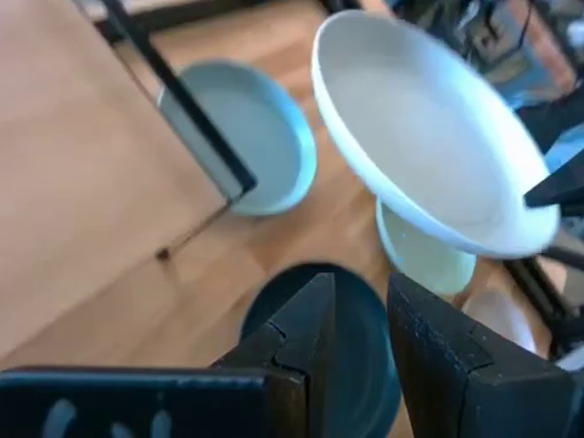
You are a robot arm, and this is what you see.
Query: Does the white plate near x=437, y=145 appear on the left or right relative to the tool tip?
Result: right
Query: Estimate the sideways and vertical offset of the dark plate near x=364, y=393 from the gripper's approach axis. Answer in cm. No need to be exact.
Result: right: 3, down: 26
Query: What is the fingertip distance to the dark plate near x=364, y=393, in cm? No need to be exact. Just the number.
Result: 35
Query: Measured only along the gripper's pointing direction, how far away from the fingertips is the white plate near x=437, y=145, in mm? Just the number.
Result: 182
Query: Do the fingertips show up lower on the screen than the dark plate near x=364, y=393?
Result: no
